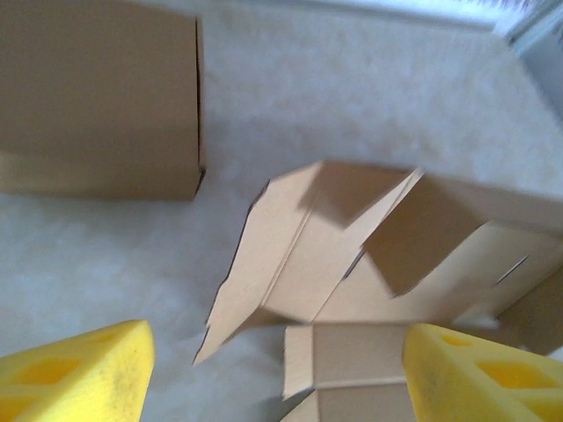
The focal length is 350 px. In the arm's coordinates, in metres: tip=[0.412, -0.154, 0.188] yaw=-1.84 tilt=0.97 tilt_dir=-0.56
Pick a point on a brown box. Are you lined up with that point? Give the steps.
Brown box: pixel (96, 96)
Going straight down, the gripper lands at: (180, 366)
Gap right in the picture ≈ -0.087 m
Gap up in the picture ≈ 0.164 m
Picture right, in the arm's axes = (cos(yaw), sin(yaw)) = (cos(-1.84), sin(-1.84)) = (-0.266, -0.964)
Picture up, in the arm's axes = (-sin(yaw), cos(yaw)) = (0.964, -0.266)
Move = gap right × picture right + gap up × picture up = -0.087 × (-0.266, -0.964) + 0.164 × (0.964, -0.266) = (0.181, 0.040) m
Goal = tip + move = (0.412, -0.154) + (0.181, 0.040) = (0.593, -0.114) m
Distance to move = √(0.181² + 0.040²) = 0.185 m
Lined up (within 0.02 m)? 0.185 ≥ 0.02, so no
